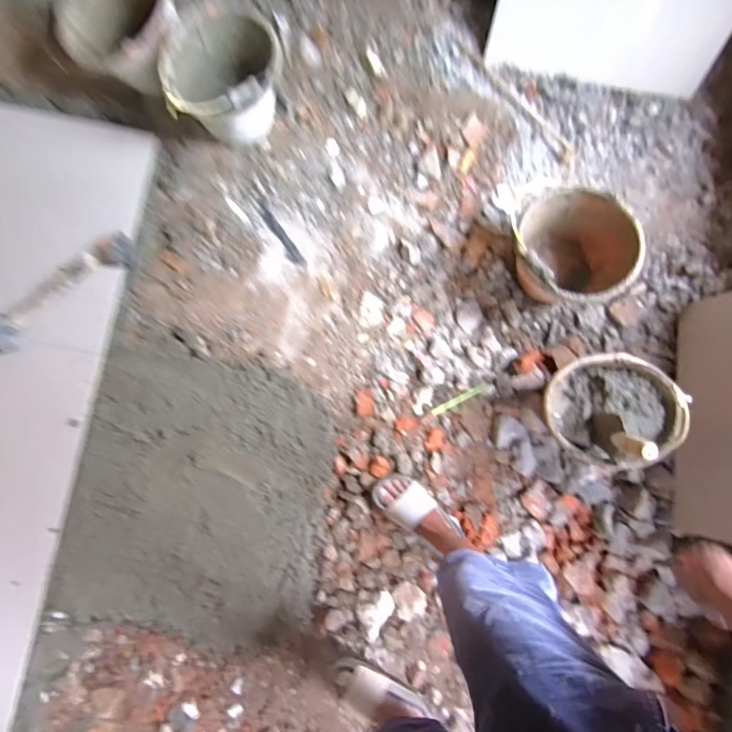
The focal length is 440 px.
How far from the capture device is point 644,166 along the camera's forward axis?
1286mm

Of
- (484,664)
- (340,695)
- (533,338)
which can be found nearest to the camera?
(484,664)

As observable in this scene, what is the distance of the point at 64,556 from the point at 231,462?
450 mm

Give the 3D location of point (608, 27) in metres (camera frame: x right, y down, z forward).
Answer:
(0.654, -0.914, 1.200)

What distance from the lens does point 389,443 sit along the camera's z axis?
1.154 meters

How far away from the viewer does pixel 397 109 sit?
126.1 cm

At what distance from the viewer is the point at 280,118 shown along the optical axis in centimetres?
121.2

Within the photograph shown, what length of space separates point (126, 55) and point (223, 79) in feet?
0.799

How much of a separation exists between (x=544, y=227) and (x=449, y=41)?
650mm

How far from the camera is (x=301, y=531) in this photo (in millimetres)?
1116

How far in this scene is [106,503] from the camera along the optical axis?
1.096 meters

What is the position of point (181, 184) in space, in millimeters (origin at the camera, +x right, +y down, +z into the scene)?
(-500, -492, 1206)

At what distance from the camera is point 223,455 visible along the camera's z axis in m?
1.118

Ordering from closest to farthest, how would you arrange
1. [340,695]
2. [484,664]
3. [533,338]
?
[484,664] → [340,695] → [533,338]

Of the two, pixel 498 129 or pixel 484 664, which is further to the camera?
pixel 498 129

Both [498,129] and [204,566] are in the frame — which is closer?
[204,566]

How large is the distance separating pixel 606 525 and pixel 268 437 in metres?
0.907

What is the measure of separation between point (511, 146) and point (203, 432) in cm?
115.9

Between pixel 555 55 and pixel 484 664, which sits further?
pixel 555 55

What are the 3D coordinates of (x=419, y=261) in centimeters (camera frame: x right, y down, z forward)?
(14.6, -28.5, 121.2)

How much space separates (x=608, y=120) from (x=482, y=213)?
0.486 metres

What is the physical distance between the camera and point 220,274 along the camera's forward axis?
1.189 m

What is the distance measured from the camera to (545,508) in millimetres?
1166
